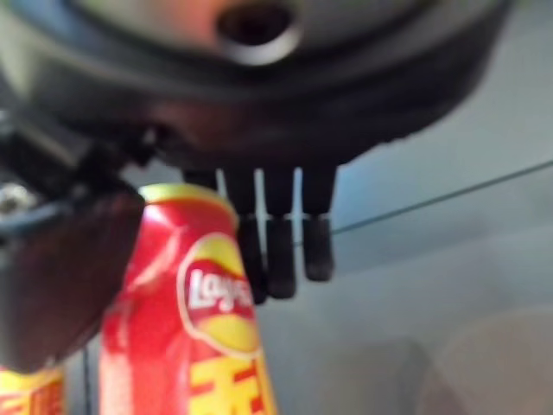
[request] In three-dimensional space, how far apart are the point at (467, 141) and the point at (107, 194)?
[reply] approx. 26.2 centimetres
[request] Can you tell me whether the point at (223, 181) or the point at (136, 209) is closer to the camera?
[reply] the point at (136, 209)
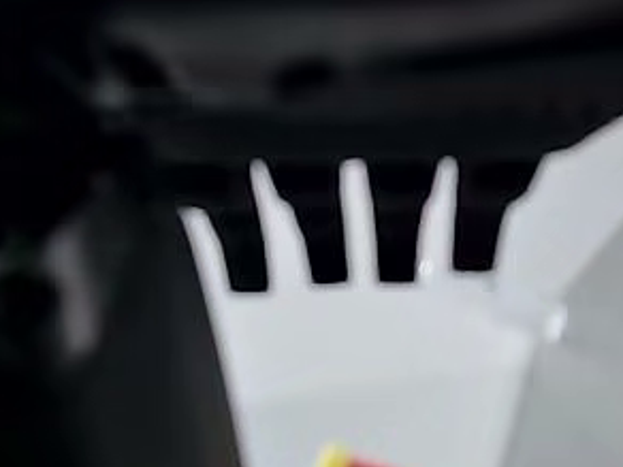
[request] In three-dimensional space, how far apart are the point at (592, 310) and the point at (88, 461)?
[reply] approx. 87.7 centimetres
